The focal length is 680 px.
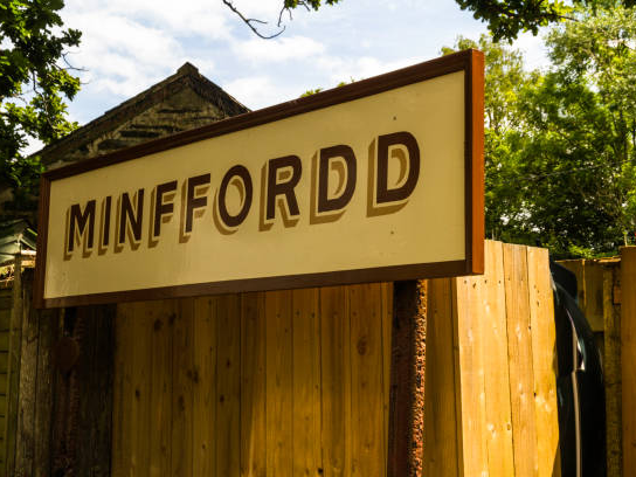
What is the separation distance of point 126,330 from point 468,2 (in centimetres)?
588

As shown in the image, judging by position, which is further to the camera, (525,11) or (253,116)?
(525,11)

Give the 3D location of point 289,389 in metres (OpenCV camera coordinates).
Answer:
(-0.14, 0.75, 3.38)

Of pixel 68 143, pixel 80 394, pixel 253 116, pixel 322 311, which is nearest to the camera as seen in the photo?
pixel 253 116

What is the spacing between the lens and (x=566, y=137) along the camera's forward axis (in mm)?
28568

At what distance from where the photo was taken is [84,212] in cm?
362

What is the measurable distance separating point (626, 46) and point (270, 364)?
2898 cm

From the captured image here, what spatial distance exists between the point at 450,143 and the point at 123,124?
306 inches

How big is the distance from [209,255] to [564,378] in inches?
87.2

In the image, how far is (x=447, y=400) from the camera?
2.85 metres

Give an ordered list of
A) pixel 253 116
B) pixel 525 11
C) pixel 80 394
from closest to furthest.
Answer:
pixel 253 116, pixel 80 394, pixel 525 11

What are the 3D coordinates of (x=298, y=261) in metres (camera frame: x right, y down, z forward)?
(-0.07, 0.09, 2.58)

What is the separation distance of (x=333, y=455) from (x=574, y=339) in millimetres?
1693

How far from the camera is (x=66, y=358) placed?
3.65 meters

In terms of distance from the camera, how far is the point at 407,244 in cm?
227

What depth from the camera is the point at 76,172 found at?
3.71 metres

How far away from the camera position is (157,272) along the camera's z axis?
3163mm

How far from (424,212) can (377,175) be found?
240 millimetres

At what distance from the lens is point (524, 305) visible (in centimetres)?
359

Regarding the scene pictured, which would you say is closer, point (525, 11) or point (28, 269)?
point (28, 269)

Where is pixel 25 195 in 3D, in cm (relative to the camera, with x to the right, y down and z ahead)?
(-431, -63, 996)

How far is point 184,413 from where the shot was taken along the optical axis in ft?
12.9

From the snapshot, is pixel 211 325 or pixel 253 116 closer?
pixel 253 116
